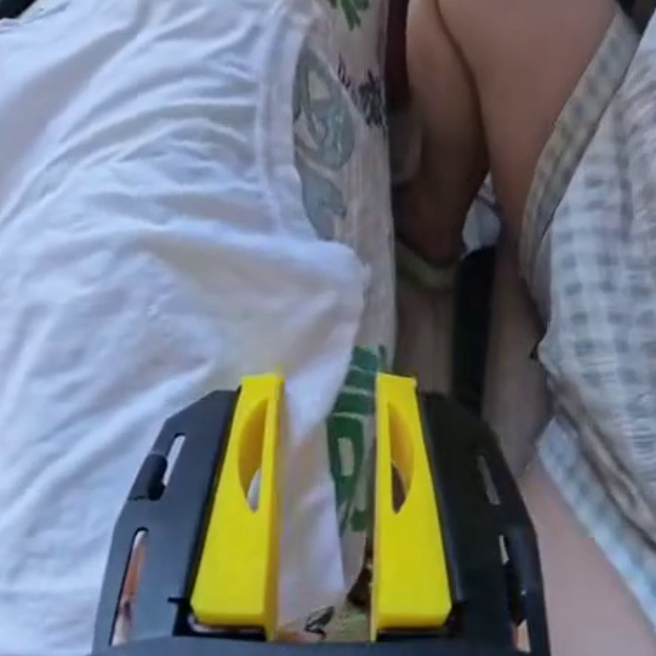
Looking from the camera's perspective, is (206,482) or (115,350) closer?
(206,482)

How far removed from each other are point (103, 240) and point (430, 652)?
181 mm

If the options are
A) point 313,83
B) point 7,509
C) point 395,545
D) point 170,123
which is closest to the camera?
point 395,545

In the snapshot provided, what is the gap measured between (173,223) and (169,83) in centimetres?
9.6

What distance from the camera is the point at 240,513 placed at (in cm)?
7.4

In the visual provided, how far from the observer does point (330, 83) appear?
0.794 ft

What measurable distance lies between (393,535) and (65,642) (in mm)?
159

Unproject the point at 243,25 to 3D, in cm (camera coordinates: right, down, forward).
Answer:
(-5.1, -18.9, 20.7)

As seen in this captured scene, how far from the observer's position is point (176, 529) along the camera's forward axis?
0.070 m

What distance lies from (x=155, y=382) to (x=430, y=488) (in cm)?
11.3

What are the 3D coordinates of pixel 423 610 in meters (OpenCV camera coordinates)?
(0.017, 0.048, 0.056)

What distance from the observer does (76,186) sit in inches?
6.88

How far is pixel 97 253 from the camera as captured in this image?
15.7cm

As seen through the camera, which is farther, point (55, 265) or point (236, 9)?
point (236, 9)

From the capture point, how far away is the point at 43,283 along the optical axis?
0.160 m

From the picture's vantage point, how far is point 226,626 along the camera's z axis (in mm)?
56

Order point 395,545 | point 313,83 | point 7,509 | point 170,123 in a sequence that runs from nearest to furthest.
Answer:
1. point 395,545
2. point 7,509
3. point 170,123
4. point 313,83

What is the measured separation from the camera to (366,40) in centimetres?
31.3

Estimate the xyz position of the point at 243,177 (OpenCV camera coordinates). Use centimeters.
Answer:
(-4.0, -7.2, 18.3)

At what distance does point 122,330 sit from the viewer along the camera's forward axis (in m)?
0.150

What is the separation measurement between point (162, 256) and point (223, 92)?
103mm
